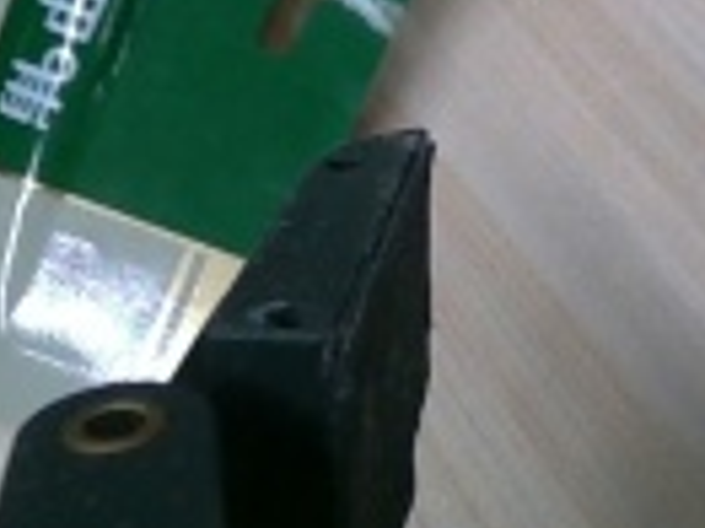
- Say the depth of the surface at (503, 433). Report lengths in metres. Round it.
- 0.14 m
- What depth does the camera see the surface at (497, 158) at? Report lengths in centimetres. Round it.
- 15 cm
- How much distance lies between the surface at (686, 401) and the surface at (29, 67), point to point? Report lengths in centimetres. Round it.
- 10 cm
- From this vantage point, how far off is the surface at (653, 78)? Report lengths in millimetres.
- 145 mm
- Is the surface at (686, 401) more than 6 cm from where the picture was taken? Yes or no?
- yes
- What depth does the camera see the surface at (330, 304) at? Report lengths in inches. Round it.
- 3 in
